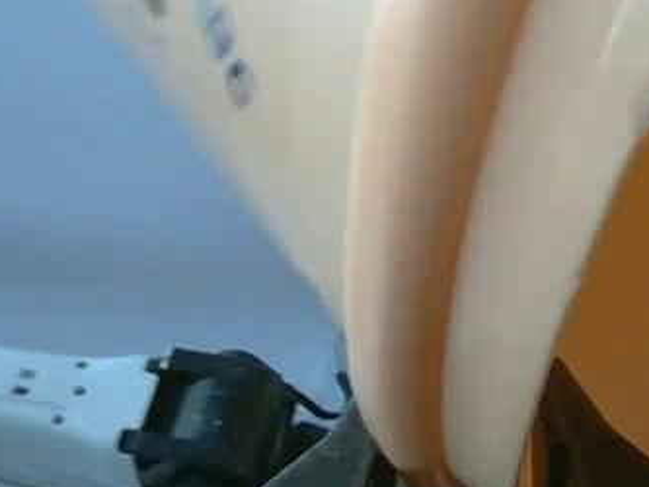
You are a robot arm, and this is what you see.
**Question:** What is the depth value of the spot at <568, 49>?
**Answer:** 0.06 m or so.

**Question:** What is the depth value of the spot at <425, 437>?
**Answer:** 0.09 m or so.

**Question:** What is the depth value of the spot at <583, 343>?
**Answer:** 0.16 m or so.

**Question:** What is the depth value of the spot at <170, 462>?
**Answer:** 0.45 m or so.

